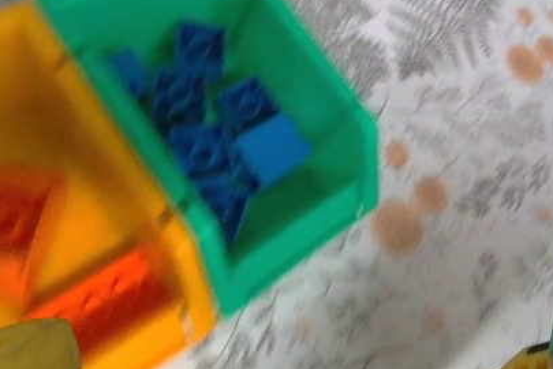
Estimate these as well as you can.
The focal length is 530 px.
the blue lego located at x=273, y=146 lateral side relative to the gripper ... Left
the blue brick located at x=246, y=105 lateral side relative to the gripper ... Left
fingers to the blue brick located at x=246, y=105 forward along the tool axis ... 24.8cm
forward gripper travel left to the blue lego located at x=273, y=146 ... 21.7cm
